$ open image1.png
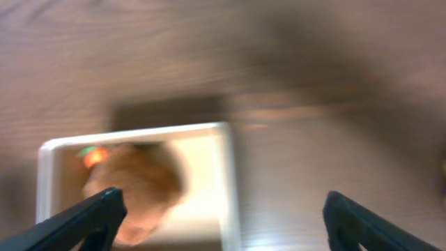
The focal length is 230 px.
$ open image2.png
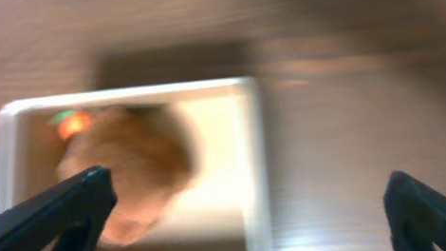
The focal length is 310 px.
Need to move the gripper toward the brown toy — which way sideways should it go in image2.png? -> Left.
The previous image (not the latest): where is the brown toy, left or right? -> Left.
